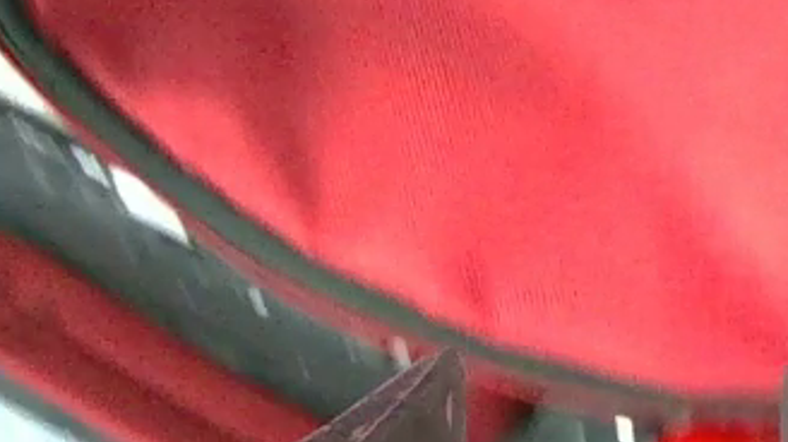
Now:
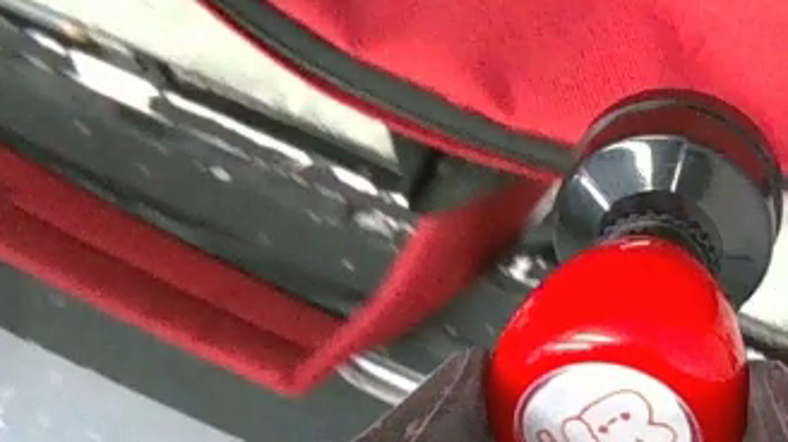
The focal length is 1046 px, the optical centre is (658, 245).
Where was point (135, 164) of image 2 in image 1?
[180, 289]
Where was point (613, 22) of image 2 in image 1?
[609, 214]
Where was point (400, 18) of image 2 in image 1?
[362, 209]
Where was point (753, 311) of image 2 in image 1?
out of view
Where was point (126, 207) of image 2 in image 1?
[173, 331]
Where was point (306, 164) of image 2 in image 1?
hidden
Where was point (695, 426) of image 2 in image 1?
moved
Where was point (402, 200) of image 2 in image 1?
hidden
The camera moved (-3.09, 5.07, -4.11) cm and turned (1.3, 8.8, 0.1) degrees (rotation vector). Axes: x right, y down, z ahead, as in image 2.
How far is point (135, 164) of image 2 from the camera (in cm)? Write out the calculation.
In image 1: (180, 289)
Lens distortion: small
Corrected for the turn = (180, 289) rotated by (-1.3, -8.8, -0.1) degrees = (-31, 319)
Shift in x = -31 − 135 = -166 px
Pixels from centre = -31 − 658 = -689 px
Depth = (focal length × move right − pixels from centre × move ahead) / shift = (1046 × (-3.09) − (-689) × (-4.11)) / (-166) = (-3232.14 − 2831.79) / (-166) = -6063.93 / (-166) = 36.5 cm
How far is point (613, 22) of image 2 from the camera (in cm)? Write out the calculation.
In image 1: (609, 214)
Lens distortion: small
Corrected for the turn = (609, 214) rotated by (-1.3, -8.8, -0.1) degrees = (446, 238)
Shift in y = 238 − 22 = 216 px
Pixels from centre = 238 − 245 = -7 px
Depth = (focal length × move down − pixels from centre × move ahead) / shift = (1046 × 5.07 − (-7) × (-4.11)) / 216 = (5303.22 − 28.77) / 216 = 5274.45 / 216 = 24.4 cm
